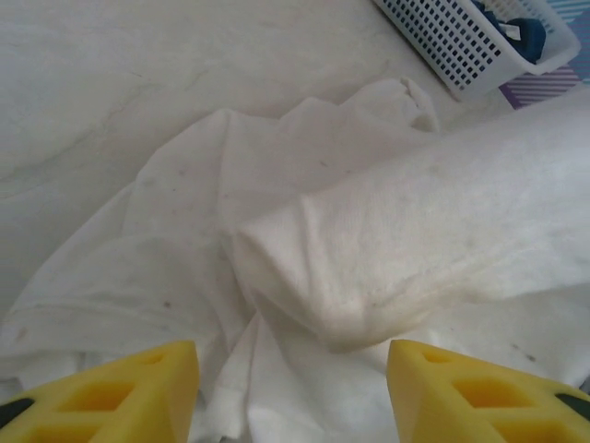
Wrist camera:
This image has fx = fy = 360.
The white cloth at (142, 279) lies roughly 14.6 cm from the fingertips.
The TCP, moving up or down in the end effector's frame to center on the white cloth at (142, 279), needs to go 5.0 cm down.
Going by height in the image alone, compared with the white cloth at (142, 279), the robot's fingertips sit lower.
